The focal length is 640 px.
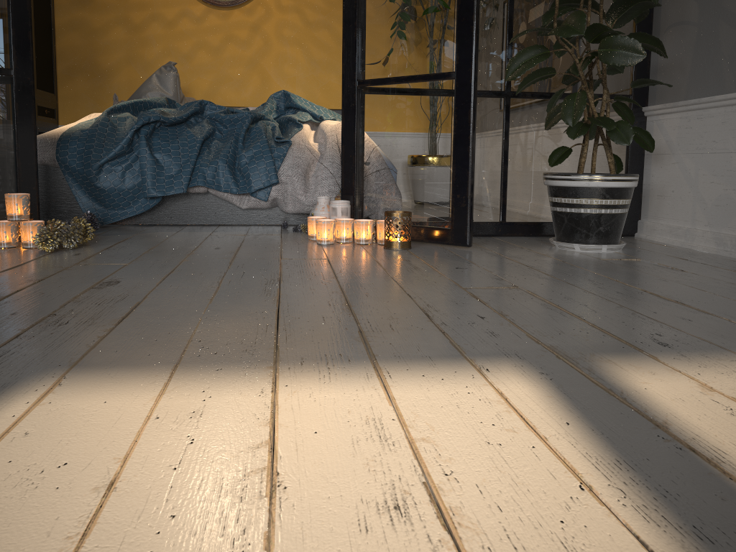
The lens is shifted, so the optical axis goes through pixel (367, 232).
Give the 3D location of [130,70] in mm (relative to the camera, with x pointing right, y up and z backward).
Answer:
(-1912, 1302, -5119)

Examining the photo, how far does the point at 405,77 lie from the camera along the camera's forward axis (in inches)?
100

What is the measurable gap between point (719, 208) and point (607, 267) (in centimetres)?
73

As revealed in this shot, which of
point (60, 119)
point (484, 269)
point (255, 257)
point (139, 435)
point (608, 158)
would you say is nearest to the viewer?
point (139, 435)

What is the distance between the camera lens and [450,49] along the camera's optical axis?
242 centimetres

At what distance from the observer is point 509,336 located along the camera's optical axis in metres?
1.20

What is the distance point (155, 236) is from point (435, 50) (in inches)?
55.2

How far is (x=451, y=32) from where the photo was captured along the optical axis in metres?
2.41

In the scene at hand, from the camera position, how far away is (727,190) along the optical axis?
2389mm

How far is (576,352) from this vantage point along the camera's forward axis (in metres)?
1.10

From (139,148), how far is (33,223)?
34.5 inches

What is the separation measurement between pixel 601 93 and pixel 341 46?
289 cm

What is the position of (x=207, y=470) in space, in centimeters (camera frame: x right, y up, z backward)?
(-17, -25, -66)

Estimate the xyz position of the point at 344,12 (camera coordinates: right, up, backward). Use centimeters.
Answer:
(-10, 94, -270)

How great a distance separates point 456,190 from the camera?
243 centimetres

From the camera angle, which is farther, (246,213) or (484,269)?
(246,213)

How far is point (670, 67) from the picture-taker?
9.01 ft

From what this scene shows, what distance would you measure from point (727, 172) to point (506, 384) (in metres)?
1.90

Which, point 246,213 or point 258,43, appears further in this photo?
point 258,43

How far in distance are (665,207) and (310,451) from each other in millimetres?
2495

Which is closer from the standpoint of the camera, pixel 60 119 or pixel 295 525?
pixel 295 525

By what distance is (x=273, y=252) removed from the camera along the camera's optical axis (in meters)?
2.28

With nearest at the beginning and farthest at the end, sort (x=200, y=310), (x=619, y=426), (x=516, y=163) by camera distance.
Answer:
(x=619, y=426) → (x=200, y=310) → (x=516, y=163)
